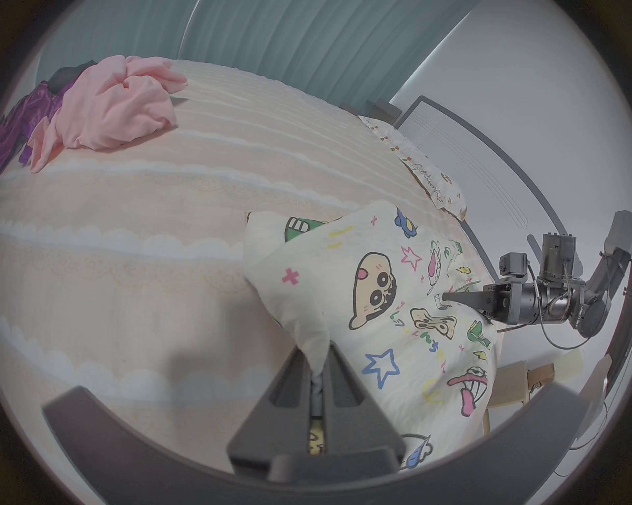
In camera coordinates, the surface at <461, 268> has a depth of 7.5 in.
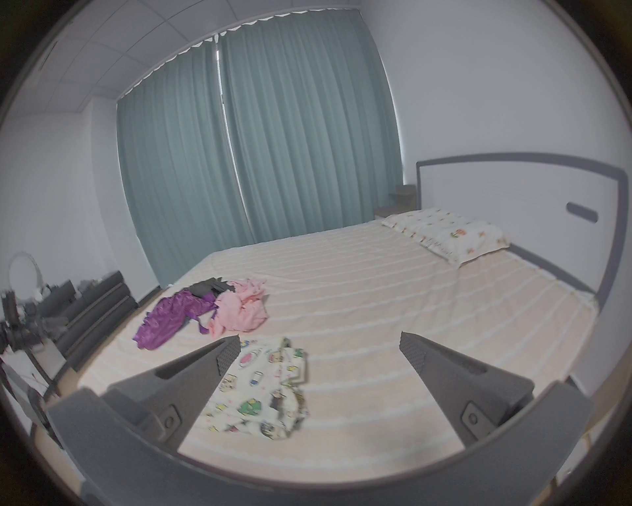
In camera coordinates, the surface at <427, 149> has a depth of 41.3 in.
